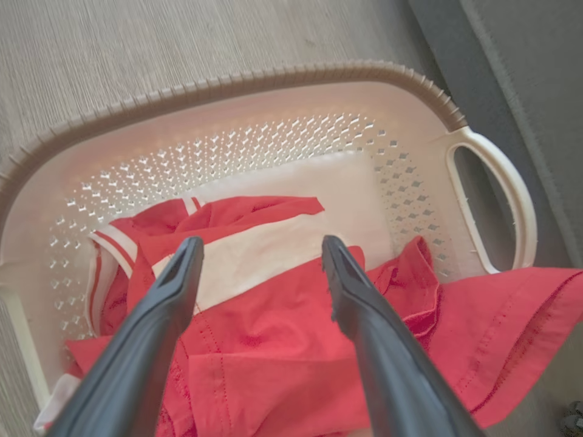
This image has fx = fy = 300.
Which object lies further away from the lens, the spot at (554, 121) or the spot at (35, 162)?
The spot at (554, 121).

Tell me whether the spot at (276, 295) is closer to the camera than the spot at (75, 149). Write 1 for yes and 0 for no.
0

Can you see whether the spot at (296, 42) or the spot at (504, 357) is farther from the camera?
The spot at (296, 42).

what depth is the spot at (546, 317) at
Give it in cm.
Around 17.1 centimeters.

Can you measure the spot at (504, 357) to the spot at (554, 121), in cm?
Around 20.6 centimeters.

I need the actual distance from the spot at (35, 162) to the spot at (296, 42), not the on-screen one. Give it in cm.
Around 31.5 centimeters.

